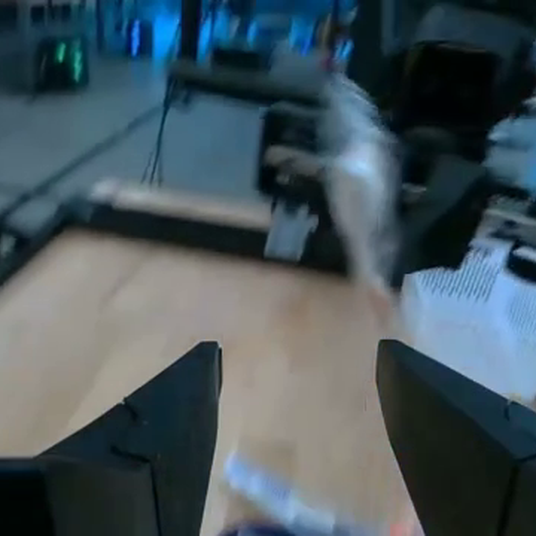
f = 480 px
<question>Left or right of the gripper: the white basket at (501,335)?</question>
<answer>Right.</answer>
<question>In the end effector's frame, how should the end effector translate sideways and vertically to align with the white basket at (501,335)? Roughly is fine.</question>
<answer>Right by 208 mm, down by 140 mm.</answer>
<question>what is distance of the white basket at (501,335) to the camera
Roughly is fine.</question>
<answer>420 mm.</answer>
